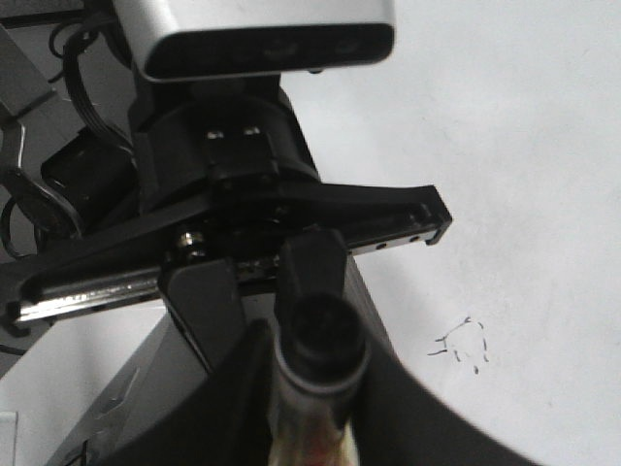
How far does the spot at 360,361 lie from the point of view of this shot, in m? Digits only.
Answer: 0.083
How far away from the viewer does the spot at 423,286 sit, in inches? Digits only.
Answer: 13.2
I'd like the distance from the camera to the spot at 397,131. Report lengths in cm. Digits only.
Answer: 40.8
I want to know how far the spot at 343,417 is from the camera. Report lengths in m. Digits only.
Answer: 0.090
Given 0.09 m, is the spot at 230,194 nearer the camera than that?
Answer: No
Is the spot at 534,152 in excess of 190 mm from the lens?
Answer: Yes
